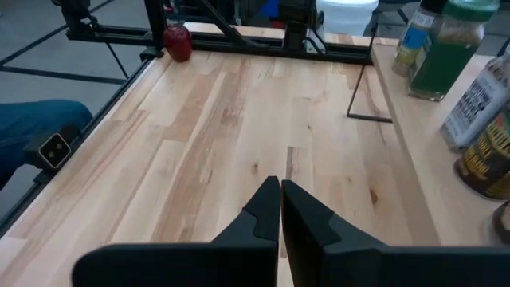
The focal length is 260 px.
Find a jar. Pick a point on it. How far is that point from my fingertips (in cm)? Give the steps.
Where the fingertips would meet: pixel (281, 189), depth ~ 10.9 cm
Jar: pixel (452, 42), depth ~ 27.2 cm
Forward = object depth - fingertip depth = 27.2 - 10.9 = 16.3 cm
Right of the fingertips ~ 19.7 cm
Down from the fingertips ~ -12.8 cm
Total distance = sqrt(forward**2 + right**2 + down**2) = sqrt(16.3**2 + 19.7**2 + (-12.8)**2) = 28.6 cm
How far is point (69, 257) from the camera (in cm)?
32.3
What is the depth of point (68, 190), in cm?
38.9
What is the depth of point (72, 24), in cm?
70.7
